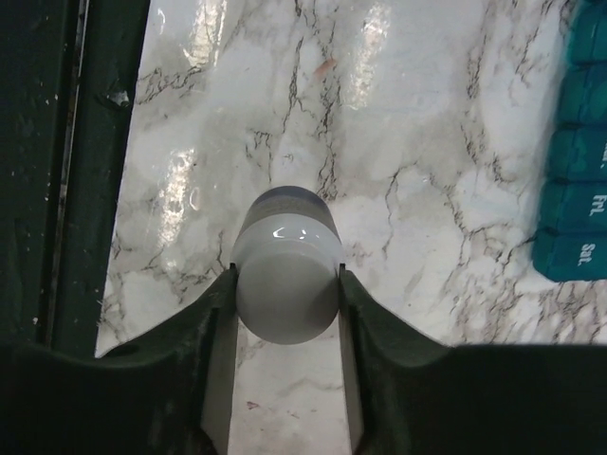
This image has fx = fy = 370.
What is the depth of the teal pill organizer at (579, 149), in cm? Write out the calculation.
Real span ≈ 2.7 cm
Edge pixels: (577, 128), (577, 181)
Span in the image = 181 − 128 = 53 px
Distance from the camera = focal length × real span / span in the image = 370 × 2.7 / 53 = 18.8 cm
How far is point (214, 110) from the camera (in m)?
0.198
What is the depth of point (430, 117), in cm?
20.3
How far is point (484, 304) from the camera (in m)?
0.240
